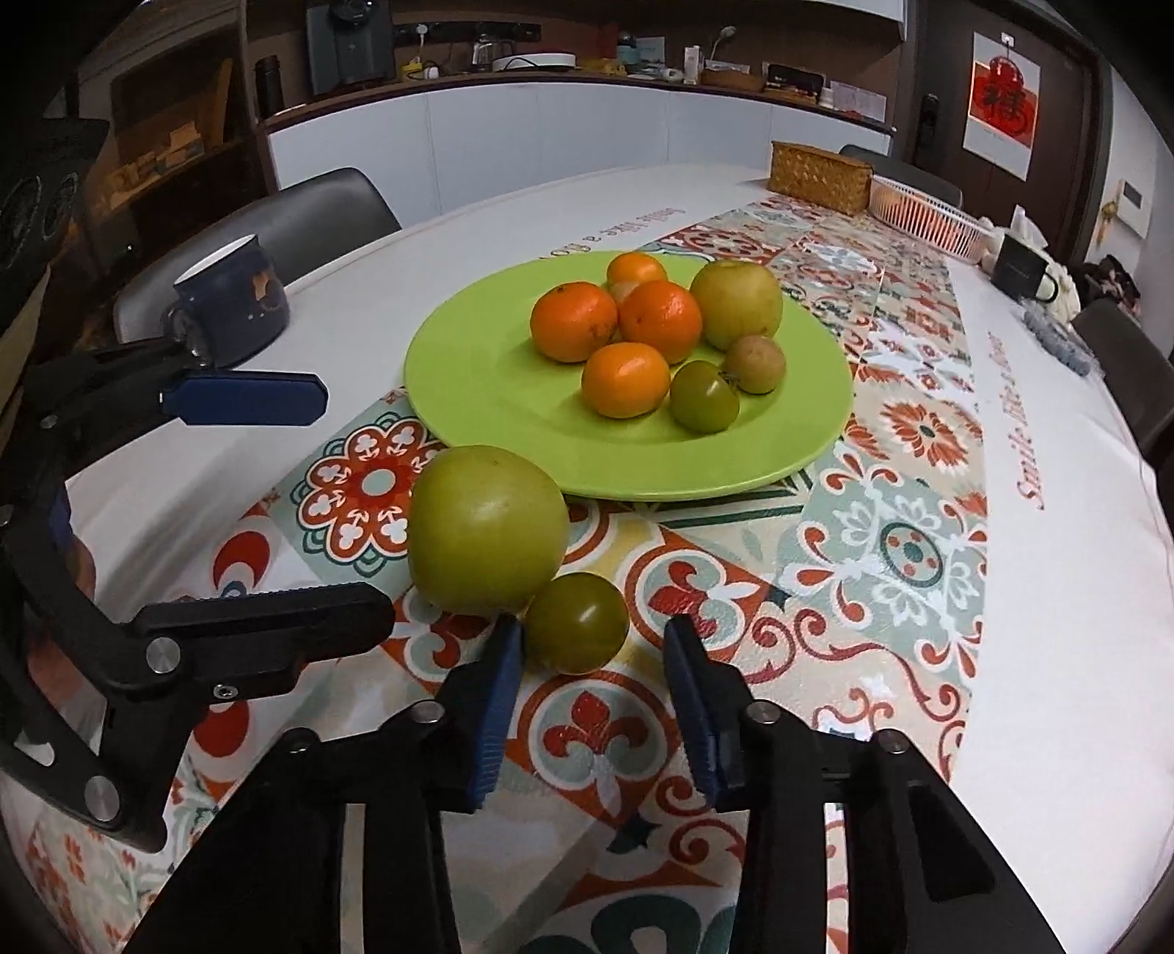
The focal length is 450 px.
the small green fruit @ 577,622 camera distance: 11.0 cm
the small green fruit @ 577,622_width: 2.6 cm
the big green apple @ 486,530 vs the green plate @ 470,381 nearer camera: the big green apple
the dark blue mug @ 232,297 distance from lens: 21.7 cm
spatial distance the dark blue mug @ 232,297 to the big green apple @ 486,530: 29.7 cm
